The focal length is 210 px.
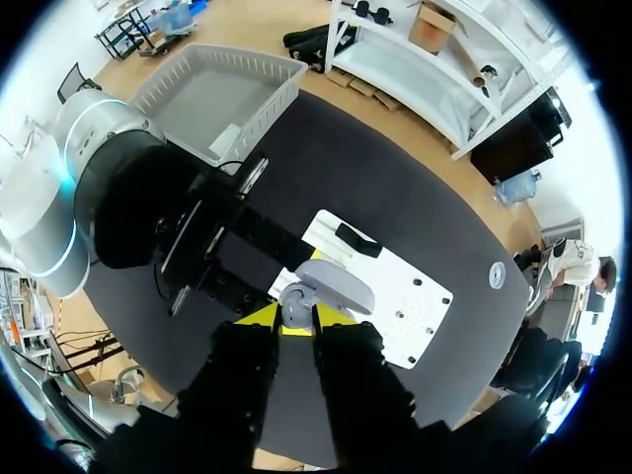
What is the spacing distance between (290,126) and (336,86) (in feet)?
4.025

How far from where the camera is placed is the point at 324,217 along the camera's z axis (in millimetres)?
313

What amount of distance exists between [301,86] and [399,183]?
4.179 feet

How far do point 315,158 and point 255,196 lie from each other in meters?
0.117

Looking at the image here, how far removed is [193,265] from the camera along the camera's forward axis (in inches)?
4.70

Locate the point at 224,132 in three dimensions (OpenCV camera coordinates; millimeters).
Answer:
(-147, -182, 339)

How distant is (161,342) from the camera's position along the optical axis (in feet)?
0.907

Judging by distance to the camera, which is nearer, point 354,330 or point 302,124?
point 354,330

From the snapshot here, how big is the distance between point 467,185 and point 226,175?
1.558 m

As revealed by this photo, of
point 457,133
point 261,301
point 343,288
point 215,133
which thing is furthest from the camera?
point 457,133

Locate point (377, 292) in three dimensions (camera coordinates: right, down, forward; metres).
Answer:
(0.114, 0.096, 0.300)

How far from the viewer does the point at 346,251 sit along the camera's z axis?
12.08 inches

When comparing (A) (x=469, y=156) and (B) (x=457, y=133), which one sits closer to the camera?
(B) (x=457, y=133)

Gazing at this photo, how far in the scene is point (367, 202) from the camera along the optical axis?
12.89 inches

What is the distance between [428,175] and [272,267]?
0.330m

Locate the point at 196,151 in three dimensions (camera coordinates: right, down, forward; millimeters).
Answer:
(-154, -113, 256)

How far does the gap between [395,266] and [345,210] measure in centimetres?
12.0

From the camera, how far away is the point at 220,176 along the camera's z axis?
32.1 cm

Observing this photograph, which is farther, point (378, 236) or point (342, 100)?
point (342, 100)

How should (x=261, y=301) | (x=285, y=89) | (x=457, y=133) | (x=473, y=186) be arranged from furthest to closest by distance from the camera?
(x=473, y=186), (x=457, y=133), (x=285, y=89), (x=261, y=301)

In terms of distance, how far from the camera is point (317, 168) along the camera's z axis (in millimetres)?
333

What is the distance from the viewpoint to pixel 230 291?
127mm

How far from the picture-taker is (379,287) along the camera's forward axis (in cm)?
30.1
